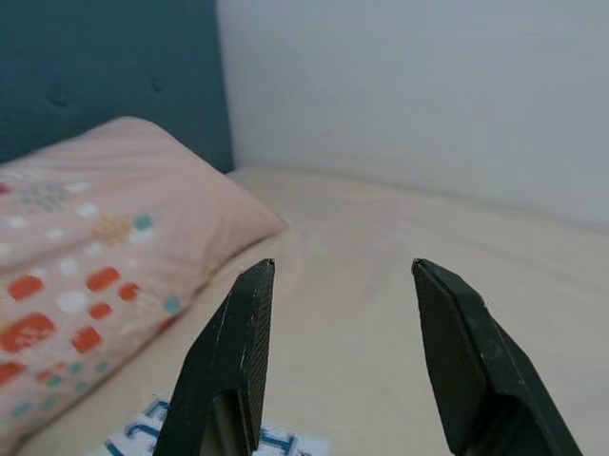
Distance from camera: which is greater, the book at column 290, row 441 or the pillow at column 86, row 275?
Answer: The pillow
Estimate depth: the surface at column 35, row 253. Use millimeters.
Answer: 429 mm
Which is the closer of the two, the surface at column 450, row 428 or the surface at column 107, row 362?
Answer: The surface at column 450, row 428
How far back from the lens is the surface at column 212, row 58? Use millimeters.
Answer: 905 mm
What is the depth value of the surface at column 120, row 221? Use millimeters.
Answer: 503 mm
